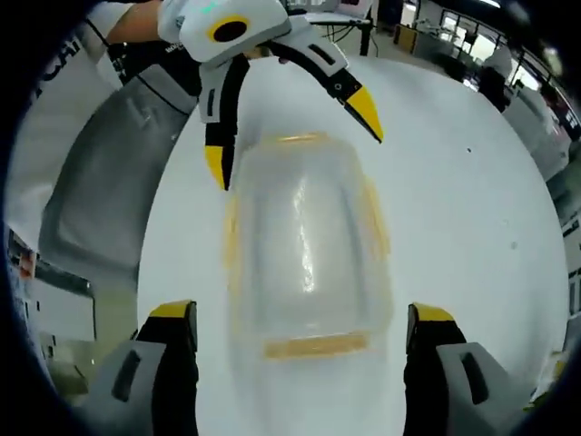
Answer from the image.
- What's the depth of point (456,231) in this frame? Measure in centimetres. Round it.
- Around 19cm.
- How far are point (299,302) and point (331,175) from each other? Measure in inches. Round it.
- Around 6in.
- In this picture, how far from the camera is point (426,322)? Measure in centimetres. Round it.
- Around 7cm.
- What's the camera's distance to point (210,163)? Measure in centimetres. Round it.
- Around 17cm.
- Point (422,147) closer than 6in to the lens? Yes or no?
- No.
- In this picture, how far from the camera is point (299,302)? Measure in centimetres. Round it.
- Around 18cm.
